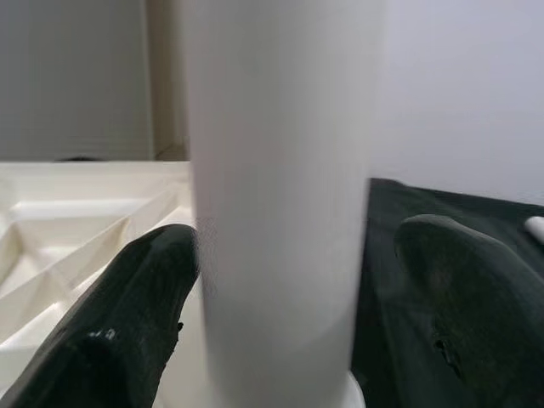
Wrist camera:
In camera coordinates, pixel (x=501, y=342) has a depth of 6.1 cm.
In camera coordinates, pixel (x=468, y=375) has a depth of 6.9 cm.
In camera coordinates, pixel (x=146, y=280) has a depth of 7.0 cm.
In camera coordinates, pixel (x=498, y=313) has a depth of 6.2 cm.
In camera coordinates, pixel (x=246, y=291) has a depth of 7.0 cm.
